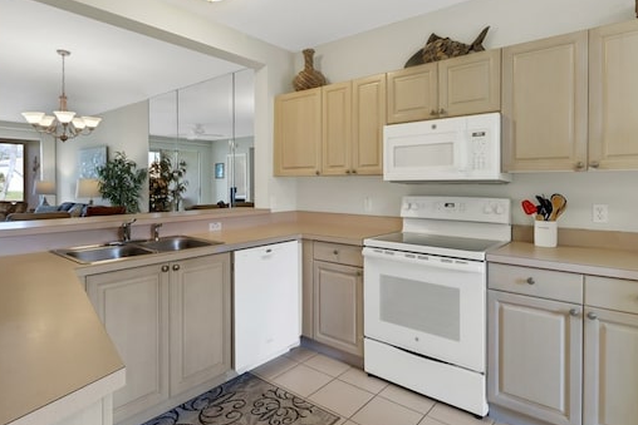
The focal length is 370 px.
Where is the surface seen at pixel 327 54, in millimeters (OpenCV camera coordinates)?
(69, -1429, 3318)

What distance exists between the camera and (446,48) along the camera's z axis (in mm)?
2470

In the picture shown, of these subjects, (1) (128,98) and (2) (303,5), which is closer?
(2) (303,5)

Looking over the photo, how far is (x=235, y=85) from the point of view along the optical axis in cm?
461

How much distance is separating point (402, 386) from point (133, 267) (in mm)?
1737

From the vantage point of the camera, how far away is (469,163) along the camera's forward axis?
2185mm

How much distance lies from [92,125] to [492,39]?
4.88 metres

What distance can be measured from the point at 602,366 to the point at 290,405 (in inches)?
62.5

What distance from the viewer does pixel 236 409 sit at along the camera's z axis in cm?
214

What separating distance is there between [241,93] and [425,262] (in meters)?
3.59

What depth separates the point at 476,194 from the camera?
2560 millimetres

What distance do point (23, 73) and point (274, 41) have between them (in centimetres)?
343

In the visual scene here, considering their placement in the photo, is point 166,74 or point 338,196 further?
point 166,74

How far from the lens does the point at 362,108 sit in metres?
2.77

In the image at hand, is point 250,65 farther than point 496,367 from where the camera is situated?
Yes

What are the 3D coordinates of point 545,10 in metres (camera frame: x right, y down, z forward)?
(1.40, -1.25, 2.31)

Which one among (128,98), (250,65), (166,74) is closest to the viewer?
(250,65)

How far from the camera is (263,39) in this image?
3171 mm

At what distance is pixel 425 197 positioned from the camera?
8.78 ft

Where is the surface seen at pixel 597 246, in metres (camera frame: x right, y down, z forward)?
(1.58, 0.19, 2.15)

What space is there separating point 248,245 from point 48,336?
1.51m

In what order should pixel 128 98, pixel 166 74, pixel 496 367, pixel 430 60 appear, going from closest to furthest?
pixel 496 367
pixel 430 60
pixel 166 74
pixel 128 98

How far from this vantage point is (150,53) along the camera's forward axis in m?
3.72
